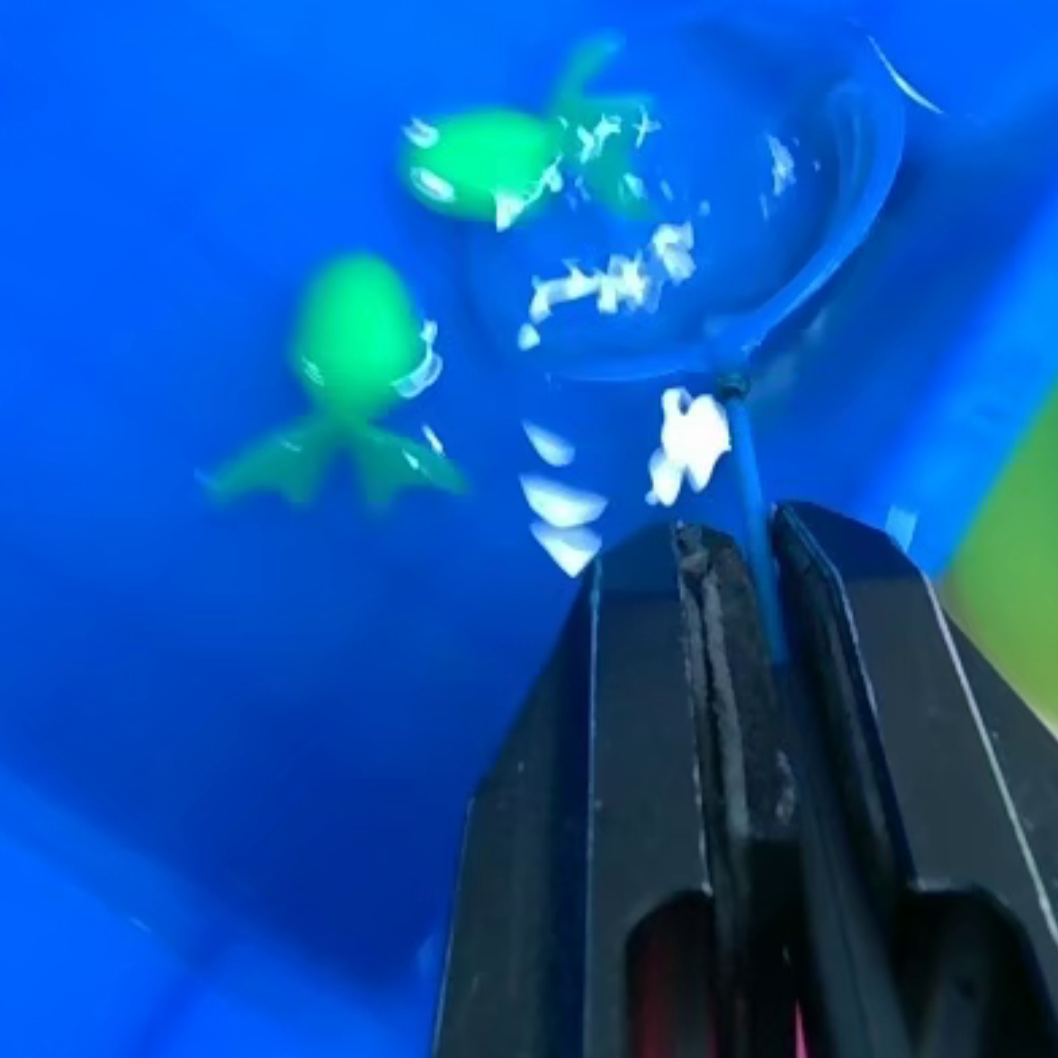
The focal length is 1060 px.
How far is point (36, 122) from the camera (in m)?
0.162
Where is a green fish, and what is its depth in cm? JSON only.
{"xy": [492, 163], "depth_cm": 16.4}
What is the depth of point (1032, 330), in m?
0.121
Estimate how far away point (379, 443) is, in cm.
16.1
